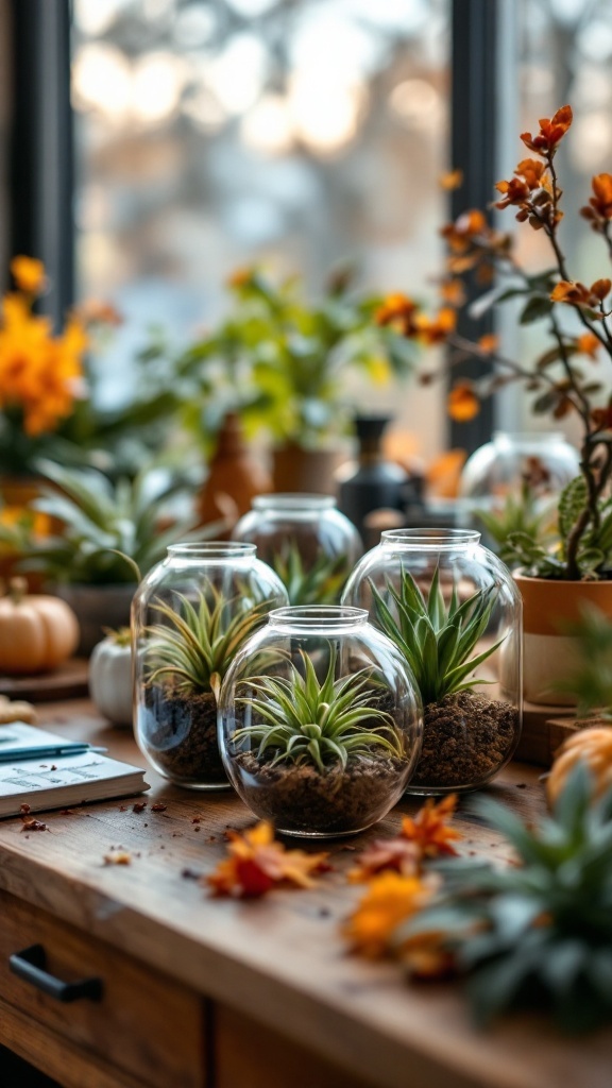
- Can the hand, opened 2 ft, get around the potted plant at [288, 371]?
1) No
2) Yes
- 2
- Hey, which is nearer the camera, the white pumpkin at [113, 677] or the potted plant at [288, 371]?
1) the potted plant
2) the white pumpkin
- 2
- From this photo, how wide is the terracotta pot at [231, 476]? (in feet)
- 0.2 ft
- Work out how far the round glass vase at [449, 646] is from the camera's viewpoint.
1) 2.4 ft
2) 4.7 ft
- 2
